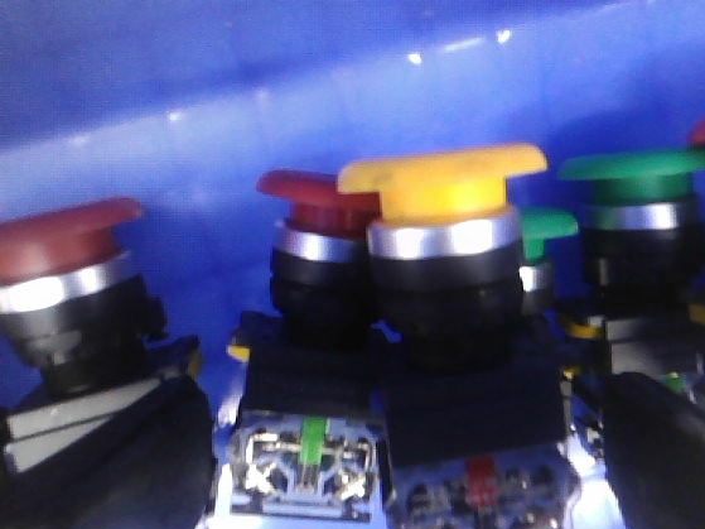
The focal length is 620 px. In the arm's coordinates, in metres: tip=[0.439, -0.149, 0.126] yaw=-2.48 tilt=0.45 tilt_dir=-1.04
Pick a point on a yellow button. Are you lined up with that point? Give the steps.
Yellow button: pixel (452, 186)
Spot straight below the gripper: (402, 454)
Error right in the image ≈ 0.007 m
Error up in the image ≈ 0.051 m
Image right, in the arm's axes = (cos(yaw), sin(yaw)) = (cos(-2.48), sin(-2.48)) = (-0.789, -0.614)
Image up, in the arm's axes = (-sin(yaw), cos(yaw)) = (0.614, -0.789)
Move = error right × image right + error up × image up = 0.007 × (-0.789, -0.614) + 0.051 × (0.614, -0.789) = (0.026, -0.045) m
Target = tip + move = (0.439, -0.149) + (0.026, -0.045) = (0.465, -0.194) m
Length of the move = √(0.026² + (-0.045)²) = 0.052 m
Lined up (within 0.02 m)? 0.052 ≥ 0.02, so no
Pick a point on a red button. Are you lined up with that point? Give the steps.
Red button: pixel (54, 243)
Spot straight below the gripper: (402, 454)
Error right in the image ≈ -0.070 m
Error up in the image ≈ 0.038 m
Image right, in the arm's axes = (cos(yaw), sin(yaw)) = (cos(-2.48), sin(-2.48)) = (-0.789, -0.614)
Image up, in the arm's axes = (-sin(yaw), cos(yaw)) = (0.614, -0.789)
Move = error right × image right + error up × image up = -0.070 × (-0.789, -0.614) + 0.038 × (0.614, -0.789) = (0.079, 0.013) m
Target = tip + move = (0.439, -0.149) + (0.079, 0.013) = (0.518, -0.136) m
Length of the move = √(0.079² + 0.013²) = 0.080 m
Lined up (within 0.02 m)? 0.080 ≥ 0.02, so no
